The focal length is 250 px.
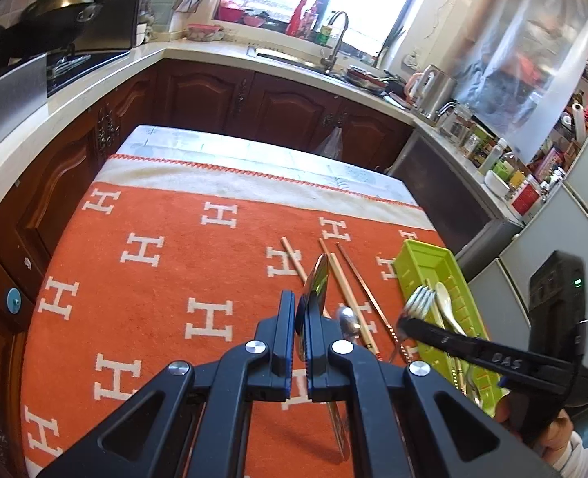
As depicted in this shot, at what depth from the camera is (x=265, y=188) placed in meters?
0.400

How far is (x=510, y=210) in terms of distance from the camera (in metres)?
0.634

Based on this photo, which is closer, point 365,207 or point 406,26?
point 365,207

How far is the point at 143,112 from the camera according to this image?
2.171 feet

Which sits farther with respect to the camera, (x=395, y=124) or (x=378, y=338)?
(x=395, y=124)

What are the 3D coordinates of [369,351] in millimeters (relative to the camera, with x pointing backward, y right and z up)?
(-77, 25, -39)

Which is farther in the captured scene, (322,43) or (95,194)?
(322,43)

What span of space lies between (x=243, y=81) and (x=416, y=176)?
800mm

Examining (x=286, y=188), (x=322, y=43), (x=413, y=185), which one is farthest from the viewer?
(x=322, y=43)

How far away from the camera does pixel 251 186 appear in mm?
392

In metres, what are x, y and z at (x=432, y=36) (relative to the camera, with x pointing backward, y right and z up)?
(-0.989, 0.849, 1.240)

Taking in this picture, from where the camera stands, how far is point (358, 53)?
1.218 meters

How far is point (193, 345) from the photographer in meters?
0.210

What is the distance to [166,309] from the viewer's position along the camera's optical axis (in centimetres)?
22.2

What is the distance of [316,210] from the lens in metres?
0.406

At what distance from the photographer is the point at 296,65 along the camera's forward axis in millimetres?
964

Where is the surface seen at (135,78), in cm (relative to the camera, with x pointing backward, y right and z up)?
(-49.5, -45.1, 44.4)

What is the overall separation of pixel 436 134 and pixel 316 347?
1184 millimetres

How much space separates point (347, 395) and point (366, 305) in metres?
0.258

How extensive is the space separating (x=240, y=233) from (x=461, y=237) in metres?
0.778

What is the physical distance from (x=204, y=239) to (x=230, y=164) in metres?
0.179

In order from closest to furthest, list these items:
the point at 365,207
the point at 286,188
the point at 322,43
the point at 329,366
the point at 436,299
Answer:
the point at 329,366 → the point at 436,299 → the point at 286,188 → the point at 365,207 → the point at 322,43

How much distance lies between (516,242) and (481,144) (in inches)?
21.54
